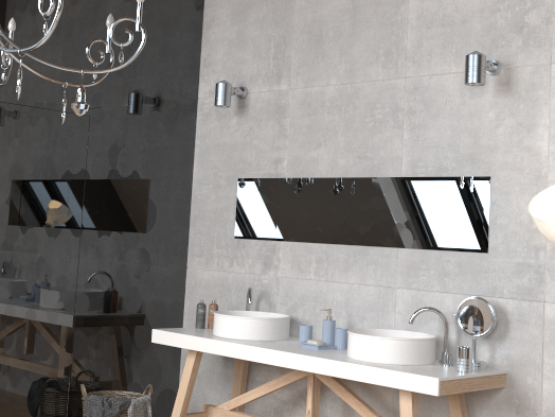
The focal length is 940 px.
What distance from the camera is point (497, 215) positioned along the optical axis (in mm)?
4613

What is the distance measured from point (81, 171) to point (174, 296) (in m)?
1.08

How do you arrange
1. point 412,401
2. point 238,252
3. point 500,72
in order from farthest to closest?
point 238,252 → point 500,72 → point 412,401

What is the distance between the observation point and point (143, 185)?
597cm

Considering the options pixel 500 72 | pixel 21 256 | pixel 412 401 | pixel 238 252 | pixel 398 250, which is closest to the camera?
pixel 412 401

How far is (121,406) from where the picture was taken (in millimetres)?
5384

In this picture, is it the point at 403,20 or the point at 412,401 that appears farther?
the point at 403,20

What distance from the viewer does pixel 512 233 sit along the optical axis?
4550mm

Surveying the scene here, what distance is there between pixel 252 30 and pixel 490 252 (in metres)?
2.24

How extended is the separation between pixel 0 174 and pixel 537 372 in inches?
120

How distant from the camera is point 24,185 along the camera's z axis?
17.6 ft

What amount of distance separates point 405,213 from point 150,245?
1817 mm

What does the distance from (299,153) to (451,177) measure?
1.10 m

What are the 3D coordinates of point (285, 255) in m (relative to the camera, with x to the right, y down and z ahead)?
(0.05, 0.27, 5.61)

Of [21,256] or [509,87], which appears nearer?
[509,87]

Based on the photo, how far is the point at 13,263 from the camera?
5.34 meters

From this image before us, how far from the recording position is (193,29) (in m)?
6.24

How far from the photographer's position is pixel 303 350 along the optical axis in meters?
4.87

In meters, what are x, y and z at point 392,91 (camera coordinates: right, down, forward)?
(0.63, -0.64, 5.12)

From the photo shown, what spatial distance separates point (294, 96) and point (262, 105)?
28 centimetres

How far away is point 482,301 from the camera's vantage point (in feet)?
14.9

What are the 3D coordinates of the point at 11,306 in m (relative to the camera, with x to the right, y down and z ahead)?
(-1.49, 0.54, 5.34)
